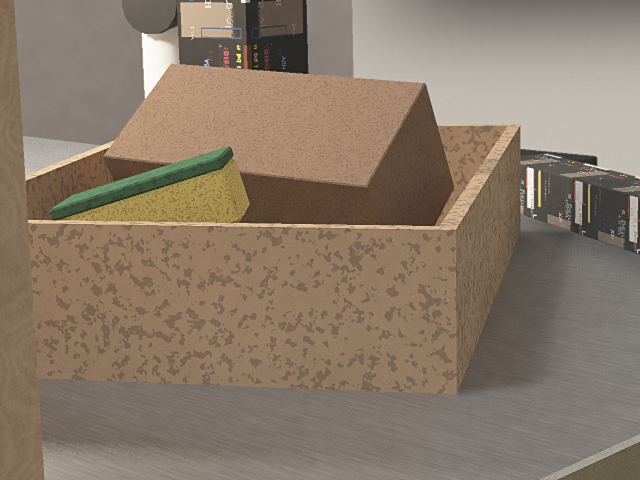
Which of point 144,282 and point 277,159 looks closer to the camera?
point 144,282

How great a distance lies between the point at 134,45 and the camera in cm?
517.3

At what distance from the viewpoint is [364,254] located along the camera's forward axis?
25.97 inches

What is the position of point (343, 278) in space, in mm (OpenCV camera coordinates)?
(11, 17, 664)

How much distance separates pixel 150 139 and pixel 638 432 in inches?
14.90

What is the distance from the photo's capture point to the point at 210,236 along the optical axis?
0.673m

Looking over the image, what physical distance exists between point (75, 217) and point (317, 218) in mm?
163

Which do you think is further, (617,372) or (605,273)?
(605,273)

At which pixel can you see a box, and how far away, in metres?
[298,143], 0.835 metres

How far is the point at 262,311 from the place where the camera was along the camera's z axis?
675mm

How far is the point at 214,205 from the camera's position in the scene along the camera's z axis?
2.344 feet

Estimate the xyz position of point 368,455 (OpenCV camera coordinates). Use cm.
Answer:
(1.9, 8.5, 58.8)

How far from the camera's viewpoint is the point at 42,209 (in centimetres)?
84.2

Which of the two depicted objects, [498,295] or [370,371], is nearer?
[370,371]

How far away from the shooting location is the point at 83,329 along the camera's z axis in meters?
0.695

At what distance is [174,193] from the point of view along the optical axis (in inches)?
28.11

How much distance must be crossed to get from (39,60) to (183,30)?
3778mm

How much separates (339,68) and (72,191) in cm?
543.3
